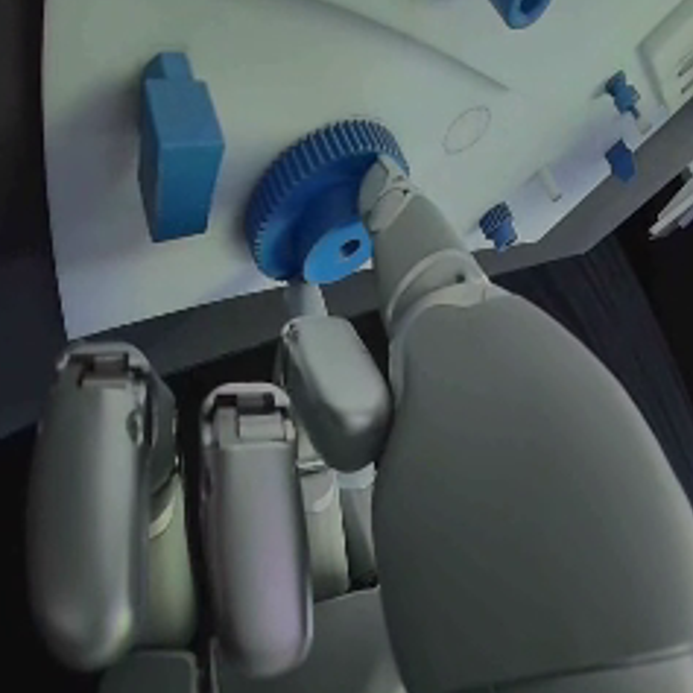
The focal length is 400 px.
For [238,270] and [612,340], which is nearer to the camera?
[238,270]

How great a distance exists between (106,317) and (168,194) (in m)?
0.08

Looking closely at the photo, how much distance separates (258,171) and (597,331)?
1621 mm

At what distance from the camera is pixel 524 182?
21.8 centimetres

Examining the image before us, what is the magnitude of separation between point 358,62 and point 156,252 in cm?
7.6

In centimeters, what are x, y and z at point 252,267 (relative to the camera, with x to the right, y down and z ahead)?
(-3.8, -2.5, 15.6)

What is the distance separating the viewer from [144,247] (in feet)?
0.37

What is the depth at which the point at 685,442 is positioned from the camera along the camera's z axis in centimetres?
159.8

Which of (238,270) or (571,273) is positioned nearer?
(238,270)

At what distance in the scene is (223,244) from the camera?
134 mm

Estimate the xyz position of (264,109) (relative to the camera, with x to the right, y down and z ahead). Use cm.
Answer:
(-2.2, -4.9, 9.5)

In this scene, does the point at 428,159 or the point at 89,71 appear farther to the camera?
the point at 428,159

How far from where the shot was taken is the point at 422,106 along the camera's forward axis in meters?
0.12

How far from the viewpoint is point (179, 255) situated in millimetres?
126

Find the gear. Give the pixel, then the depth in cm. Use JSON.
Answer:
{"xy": [326, 200], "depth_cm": 11.8}

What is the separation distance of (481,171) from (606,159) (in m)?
0.15

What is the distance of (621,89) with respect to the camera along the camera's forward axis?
0.498ft

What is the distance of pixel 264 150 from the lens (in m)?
0.11

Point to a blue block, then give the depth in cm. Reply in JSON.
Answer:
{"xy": [179, 141], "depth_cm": 6.2}
